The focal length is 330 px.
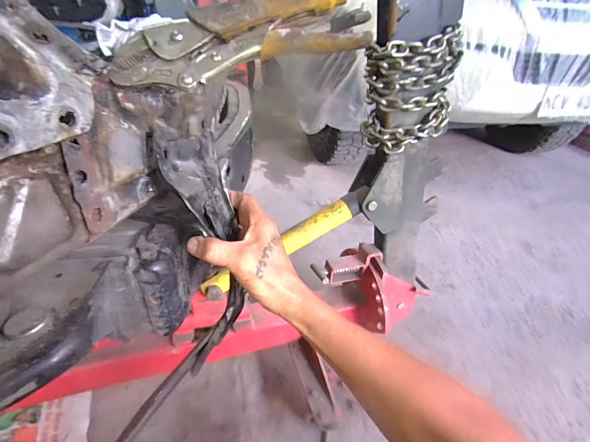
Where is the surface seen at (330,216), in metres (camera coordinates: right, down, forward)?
(0.086, -0.010, 0.805)

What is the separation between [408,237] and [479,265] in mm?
686

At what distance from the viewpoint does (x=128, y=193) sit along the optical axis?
31.3cm

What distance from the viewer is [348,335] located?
32.1 centimetres

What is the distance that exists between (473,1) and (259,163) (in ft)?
4.599

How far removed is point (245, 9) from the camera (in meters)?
0.260

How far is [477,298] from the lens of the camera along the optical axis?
1.240 m

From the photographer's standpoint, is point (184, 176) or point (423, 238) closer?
point (184, 176)

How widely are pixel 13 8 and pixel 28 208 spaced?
0.410 ft

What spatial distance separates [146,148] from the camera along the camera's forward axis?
316mm

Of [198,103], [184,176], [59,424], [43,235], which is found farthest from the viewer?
[59,424]

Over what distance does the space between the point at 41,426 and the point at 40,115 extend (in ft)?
2.859

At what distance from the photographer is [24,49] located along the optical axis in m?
0.215

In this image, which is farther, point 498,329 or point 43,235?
point 498,329

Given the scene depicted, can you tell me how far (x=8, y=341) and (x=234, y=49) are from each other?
273mm

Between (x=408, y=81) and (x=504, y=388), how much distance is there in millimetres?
906

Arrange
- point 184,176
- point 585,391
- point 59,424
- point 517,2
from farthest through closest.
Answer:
point 517,2 → point 585,391 → point 59,424 → point 184,176

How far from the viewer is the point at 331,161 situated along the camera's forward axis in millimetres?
2126

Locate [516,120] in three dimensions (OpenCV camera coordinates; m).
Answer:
(0.997, -0.454, 1.504)

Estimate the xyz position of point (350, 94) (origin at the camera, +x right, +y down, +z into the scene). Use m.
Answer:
(0.271, -0.615, 1.625)

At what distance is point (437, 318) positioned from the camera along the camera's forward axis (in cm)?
114.6

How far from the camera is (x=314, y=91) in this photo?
6.756 ft

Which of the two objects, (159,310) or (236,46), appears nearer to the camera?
(236,46)
